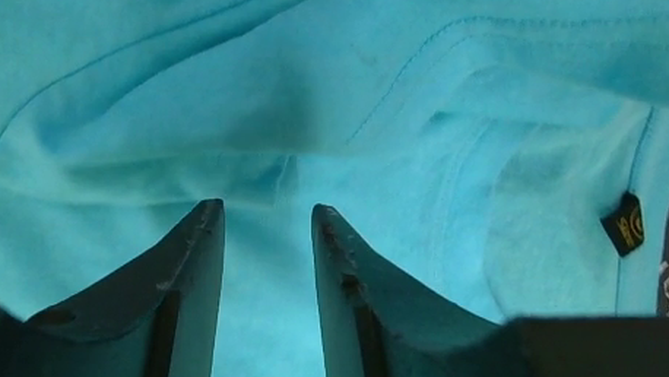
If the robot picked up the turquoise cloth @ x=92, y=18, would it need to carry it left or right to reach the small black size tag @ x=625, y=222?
right

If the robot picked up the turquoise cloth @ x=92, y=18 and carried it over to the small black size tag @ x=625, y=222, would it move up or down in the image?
down

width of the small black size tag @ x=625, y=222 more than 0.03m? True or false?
false

